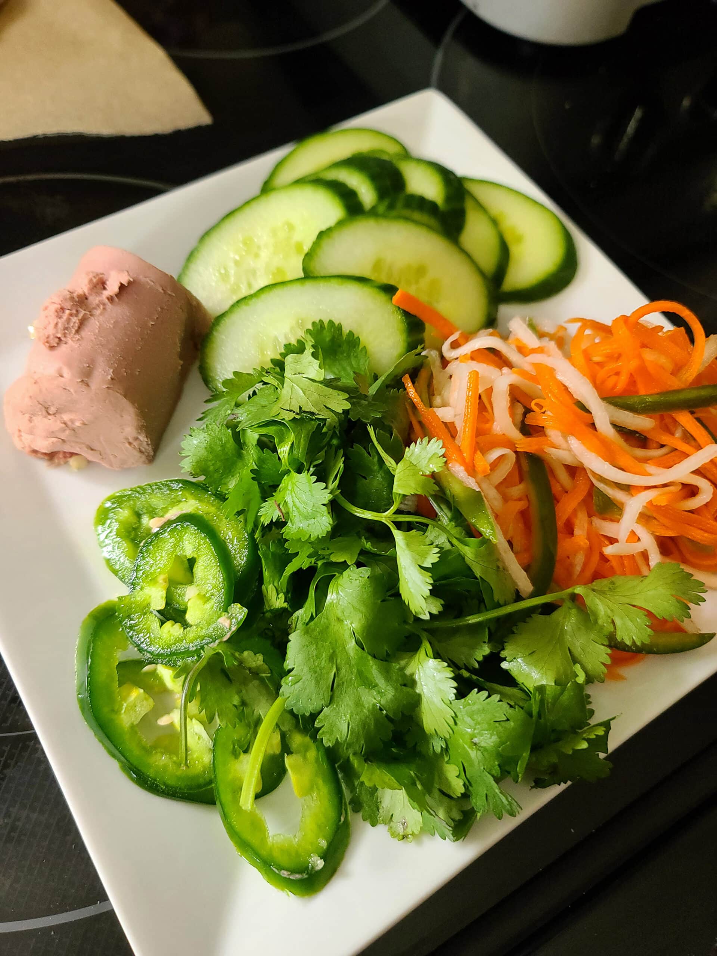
The distance between the lens and the cilantro sprig at (397,605) is 19.4 centimetres.
As for the stack of cucumber slices at (365,241) and the sliced green pepper at (140,712), the farther away is the stack of cucumber slices.
Looking through the camera, the cucumber slice at (295,314) is about 23.7 centimetres away.
Taking depth into account, the stack of cucumber slices at (365,241) and the cilantro sprig at (397,605) are 10.8 centimetres apart.
The shredded carrot at (435,425) and the sliced green pepper at (140,712) are 10.2 centimetres apart.
Measured point to point, the cucumber slice at (295,314) and the point at (322,310) are 0.8 centimetres apart.
